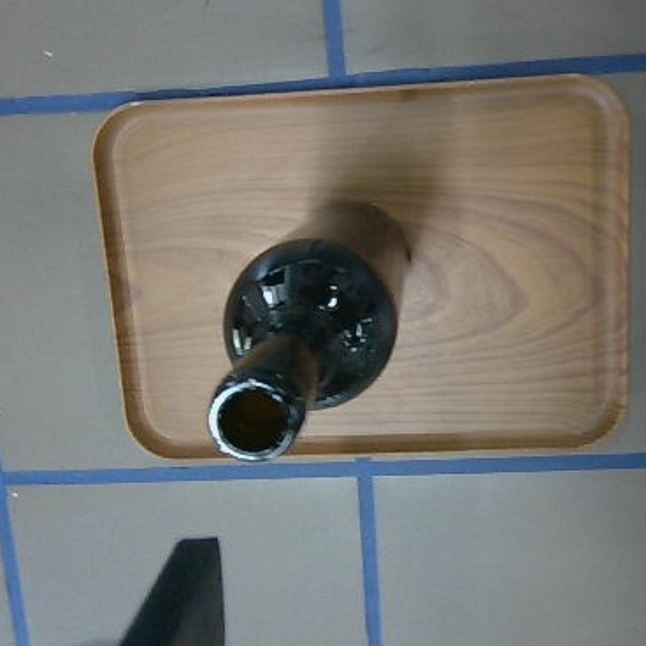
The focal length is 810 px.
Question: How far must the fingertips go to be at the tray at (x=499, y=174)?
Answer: 0.334 m.

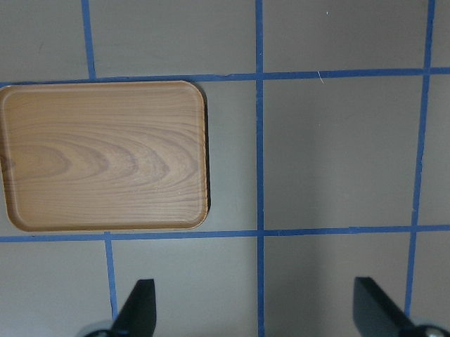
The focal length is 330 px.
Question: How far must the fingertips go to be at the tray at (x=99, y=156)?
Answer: 0.397 m.

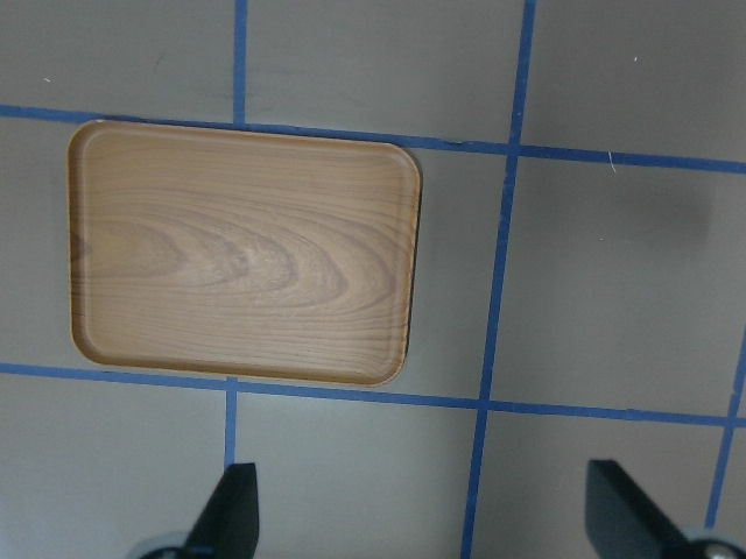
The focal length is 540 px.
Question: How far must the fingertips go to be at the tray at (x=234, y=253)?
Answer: 0.370 m.

